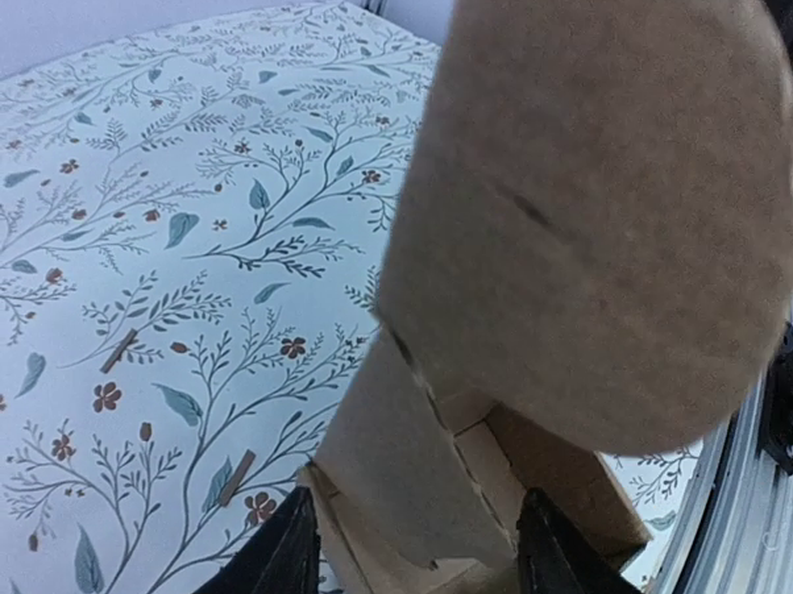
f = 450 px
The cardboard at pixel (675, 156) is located 3.4 in from the end effector's fingertips.
